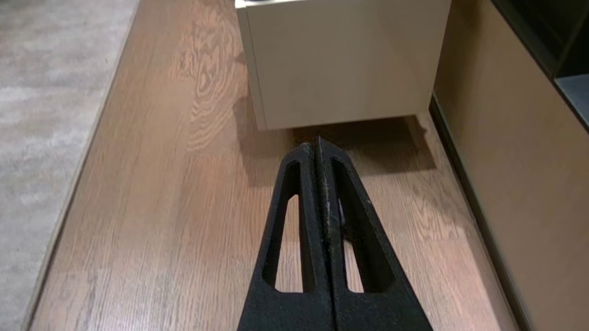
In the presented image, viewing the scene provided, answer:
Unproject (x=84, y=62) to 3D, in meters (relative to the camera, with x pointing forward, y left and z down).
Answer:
(1.372, 0.692, -0.340)

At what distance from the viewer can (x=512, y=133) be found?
0.723 metres

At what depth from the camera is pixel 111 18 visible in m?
1.544

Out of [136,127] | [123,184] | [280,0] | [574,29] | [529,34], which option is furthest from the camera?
[136,127]

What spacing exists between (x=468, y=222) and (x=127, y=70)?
107.3 centimetres

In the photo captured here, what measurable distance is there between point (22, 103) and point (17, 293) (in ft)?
2.184

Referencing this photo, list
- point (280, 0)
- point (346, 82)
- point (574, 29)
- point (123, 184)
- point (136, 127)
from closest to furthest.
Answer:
point (574, 29) → point (280, 0) → point (346, 82) → point (123, 184) → point (136, 127)

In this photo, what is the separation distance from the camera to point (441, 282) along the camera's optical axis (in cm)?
80.9

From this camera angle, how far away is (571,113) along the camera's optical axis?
567 mm

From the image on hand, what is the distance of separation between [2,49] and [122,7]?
443 mm

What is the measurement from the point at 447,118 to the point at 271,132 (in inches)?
16.83

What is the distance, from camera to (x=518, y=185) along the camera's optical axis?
0.719 metres

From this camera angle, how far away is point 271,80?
2.821 ft

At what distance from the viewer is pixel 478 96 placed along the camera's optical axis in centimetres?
84.0

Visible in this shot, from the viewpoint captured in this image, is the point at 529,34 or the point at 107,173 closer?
the point at 529,34

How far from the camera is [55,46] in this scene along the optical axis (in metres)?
1.445

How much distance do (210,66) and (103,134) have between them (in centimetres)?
38.1

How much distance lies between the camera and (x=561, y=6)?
604 millimetres

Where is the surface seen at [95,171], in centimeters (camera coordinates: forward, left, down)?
(105.1, 50.2, 1.5)

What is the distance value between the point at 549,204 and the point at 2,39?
175.3 cm

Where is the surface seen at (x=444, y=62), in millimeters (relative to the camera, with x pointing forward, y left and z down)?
(995, -341, -238)

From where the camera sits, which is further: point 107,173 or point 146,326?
point 107,173

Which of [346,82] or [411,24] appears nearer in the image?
[411,24]
